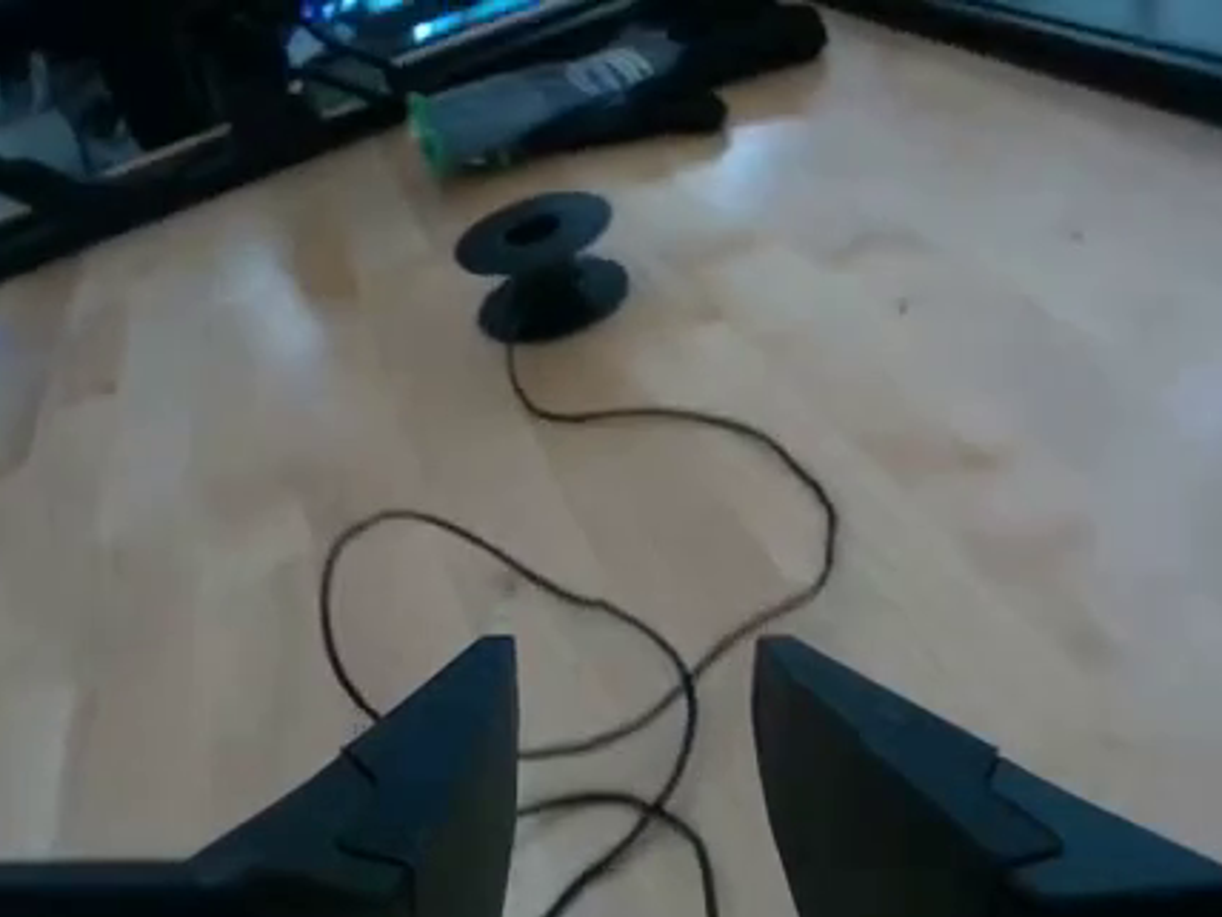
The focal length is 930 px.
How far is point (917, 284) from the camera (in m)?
0.337
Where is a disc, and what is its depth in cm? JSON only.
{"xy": [541, 258], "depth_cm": 36.6}
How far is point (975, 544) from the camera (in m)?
0.241
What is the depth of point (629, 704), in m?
0.233
